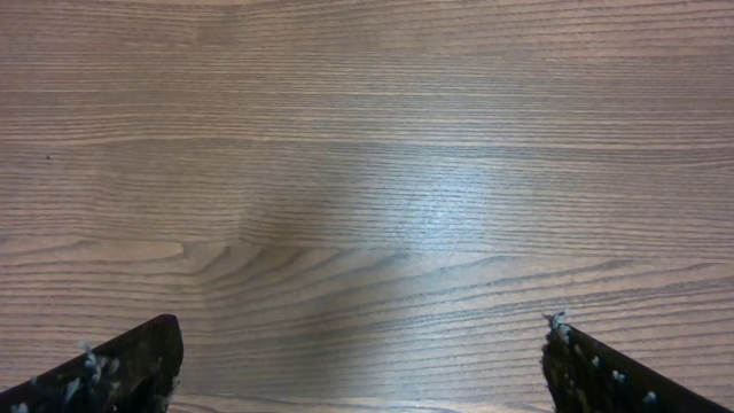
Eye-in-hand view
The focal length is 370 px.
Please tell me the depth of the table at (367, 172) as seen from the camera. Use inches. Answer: The camera is 12.4 in from the table at (367, 172).
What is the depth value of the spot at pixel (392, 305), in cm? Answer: 30.7 cm, roughly.
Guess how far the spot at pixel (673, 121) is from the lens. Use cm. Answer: About 32.1 cm from the camera.
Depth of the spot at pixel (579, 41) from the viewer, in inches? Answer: I'd say 12.8 in.
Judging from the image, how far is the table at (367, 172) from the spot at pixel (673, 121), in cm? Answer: roughly 27.1 cm
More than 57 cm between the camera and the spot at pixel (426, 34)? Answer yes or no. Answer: no
